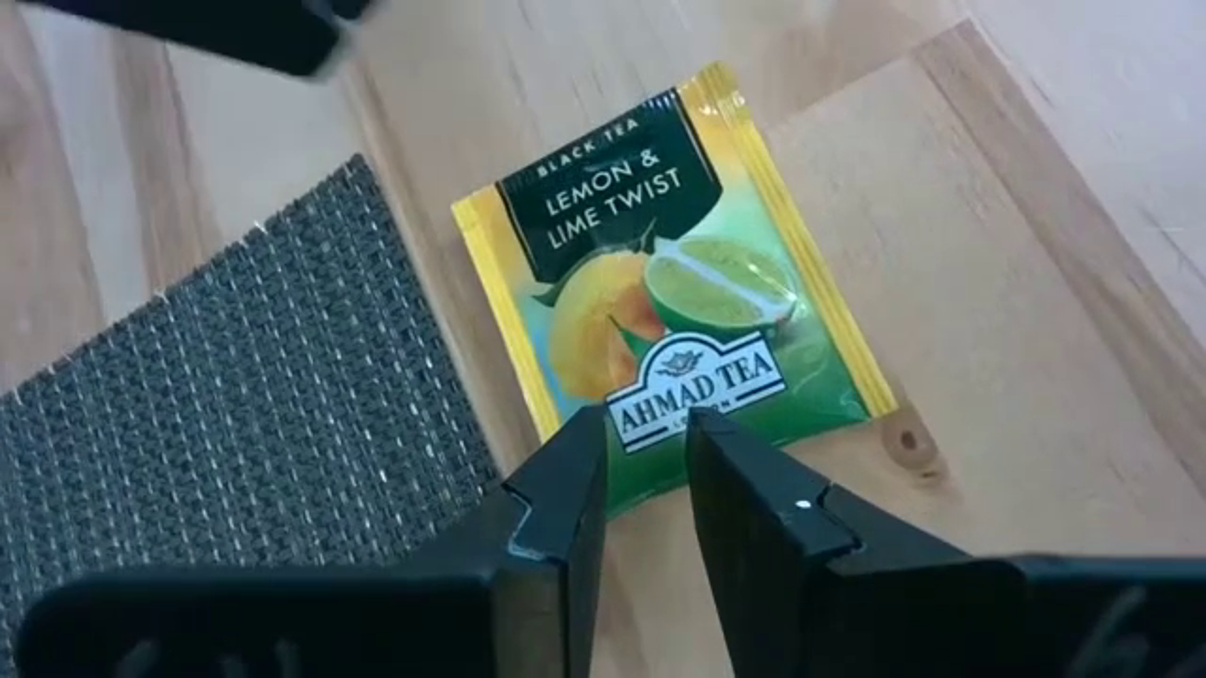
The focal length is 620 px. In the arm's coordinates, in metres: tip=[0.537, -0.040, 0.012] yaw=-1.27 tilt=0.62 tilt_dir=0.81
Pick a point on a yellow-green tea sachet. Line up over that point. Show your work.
Yellow-green tea sachet: at (671, 311)
Spot straight below the gripper: (669, 442)
Gap right in the picture ≈ 0.001 m
Gap up in the picture ≈ 0.026 m
Picture right, in the arm's axes = (cos(yaw), sin(yaw)) = (cos(-1.27), sin(-1.27)) = (0.296, -0.955)
Picture up, in the arm's axes = (-sin(yaw), cos(yaw)) = (0.955, 0.296)
Move = gap right × picture right + gap up × picture up = 0.001 × (0.296, -0.955) + 0.026 × (0.955, 0.296) = (0.025, 0.007) m
Goal = tip + move = (0.537, -0.040) + (0.025, 0.007) = (0.562, -0.033) m
Distance to move = √(0.025² + 0.007²) = 0.026 m
Lined up before moving (within 0.02 m)? 0.026 ≥ 0.02, so no
